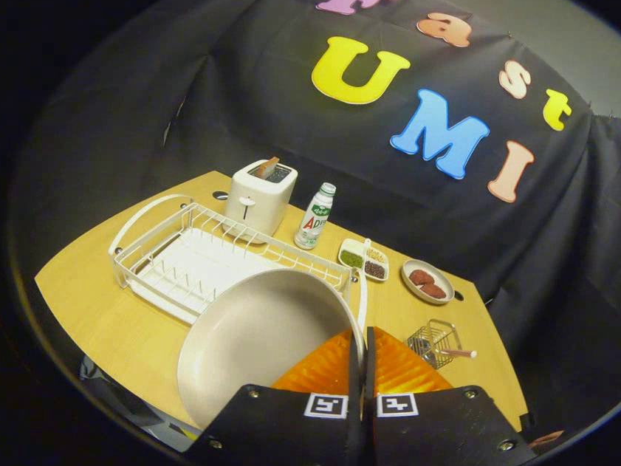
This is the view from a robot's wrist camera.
<question>Give the depth of the small bottle @ [316, 217] relative to the camera. A rough figure will do.</question>
<answer>56 cm</answer>
<question>how far away is the surface at [255, 94] from the camera in this shot
A rough figure will do.</question>
<answer>74 cm</answer>
<question>Camera distance of the large pale plate @ [258, 337]? A rough figure will do.</question>
<answer>19 cm</answer>
<question>27 cm: is the white toaster @ [259, 195] farther than that from the camera? Write 1 for yes and 0 for no.</question>
<answer>1</answer>
<question>Distance of the small bottle @ [316, 217] relative to the surface at [509, 77]? A rough figure will do.</question>
<answer>104 cm</answer>
<question>So which is further, the surface at [509, 77] or the surface at [373, 335]?</question>
<answer>The surface at [509, 77]</answer>
